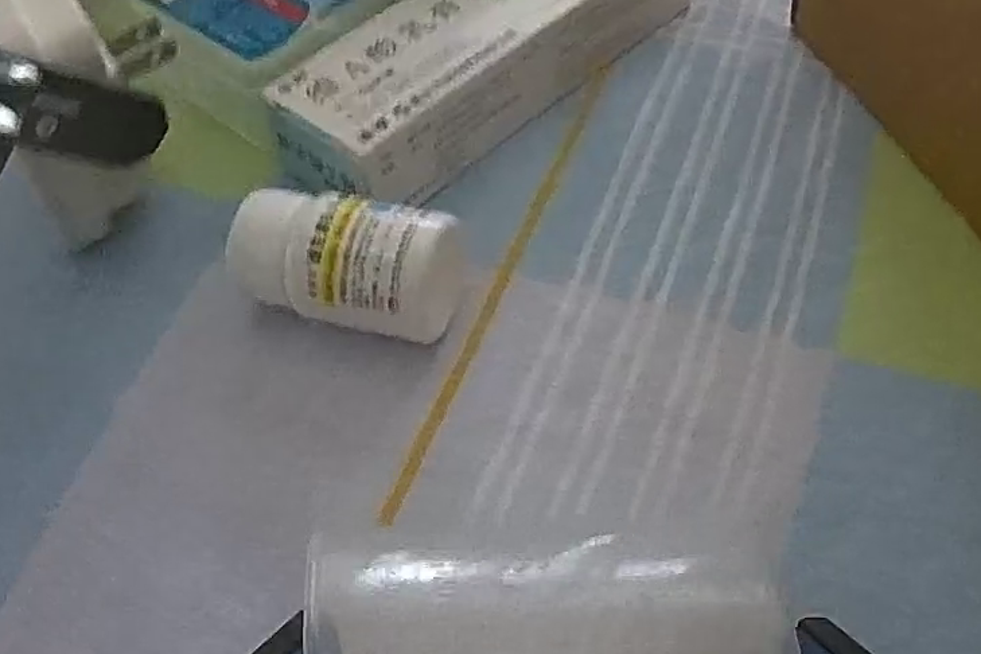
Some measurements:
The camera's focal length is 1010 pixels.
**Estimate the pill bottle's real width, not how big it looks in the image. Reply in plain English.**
It measures about 1.1 inches.

